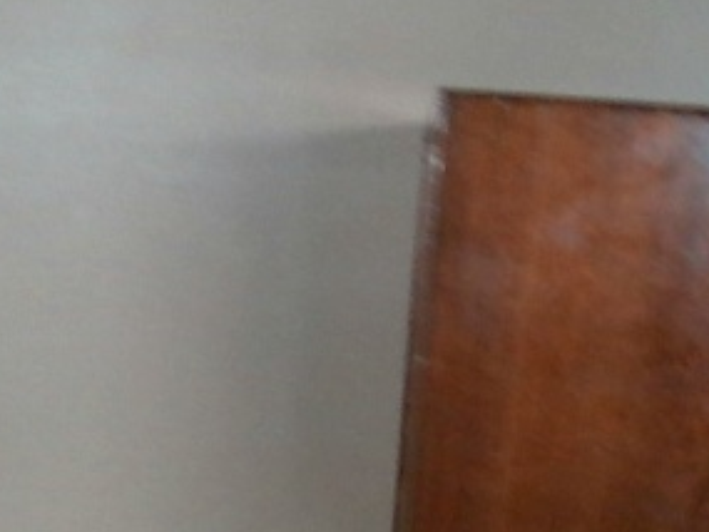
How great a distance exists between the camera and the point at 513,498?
0.407 meters

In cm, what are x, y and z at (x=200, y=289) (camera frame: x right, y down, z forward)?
(-9.9, 1.6, 62.1)

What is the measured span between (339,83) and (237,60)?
2.57 inches

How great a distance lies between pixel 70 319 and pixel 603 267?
36.8cm

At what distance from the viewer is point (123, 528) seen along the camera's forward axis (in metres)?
0.634

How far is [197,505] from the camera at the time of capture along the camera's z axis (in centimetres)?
63.1

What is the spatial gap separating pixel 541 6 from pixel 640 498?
1.061 ft

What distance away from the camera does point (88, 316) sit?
62.5 cm

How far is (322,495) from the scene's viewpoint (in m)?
0.627

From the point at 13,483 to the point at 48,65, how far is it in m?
0.274

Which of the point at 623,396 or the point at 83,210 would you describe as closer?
the point at 623,396

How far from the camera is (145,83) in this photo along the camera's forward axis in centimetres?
61.4

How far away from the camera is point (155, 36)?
2.006 feet

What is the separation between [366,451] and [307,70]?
0.245 meters

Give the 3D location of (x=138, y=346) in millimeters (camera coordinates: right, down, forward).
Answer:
(-141, 53, 625)

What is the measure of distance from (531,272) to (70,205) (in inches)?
13.38

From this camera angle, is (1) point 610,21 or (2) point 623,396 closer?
(2) point 623,396

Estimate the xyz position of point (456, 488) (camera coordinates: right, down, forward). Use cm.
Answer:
(4.4, 9.6, 40.8)

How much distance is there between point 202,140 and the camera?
615 mm

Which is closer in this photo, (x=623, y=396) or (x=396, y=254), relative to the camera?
(x=623, y=396)

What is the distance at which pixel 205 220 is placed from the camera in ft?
2.028
